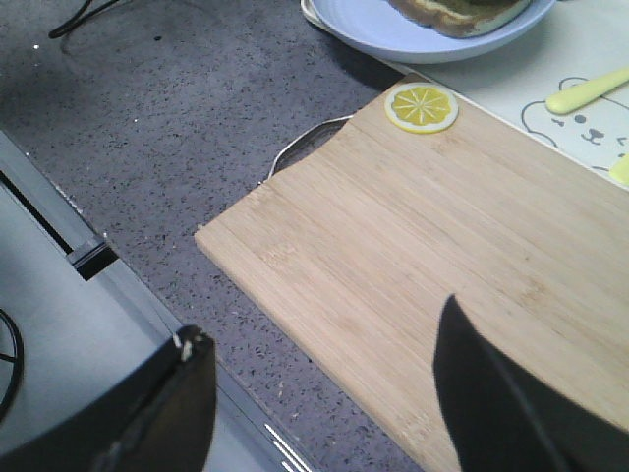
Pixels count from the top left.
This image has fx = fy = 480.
Sideways and up-down adjustment to point the claw at the bread? Answer in a sentence. Lining up the fingers on the bread means moving them 12.1cm right and 8.9cm up.
Relative to my fingertips, how far to the side is the wooden cutting board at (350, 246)? Answer in a sentence. Relative to the jaws, the side-to-side position of the wooden cutting board is 2.2cm right.
How much reach is still needed along the approach axis to get level with the wooden cutting board? Answer in a sentence. The forward offset of the wooden cutting board from the gripper's fingertips along the approach axis is 19.8cm.
How much reach is still needed along the approach axis to get level with the bread? Answer in a sentence. In the gripper's forward direction, the gap from the tips to the bread measures 36.1cm.
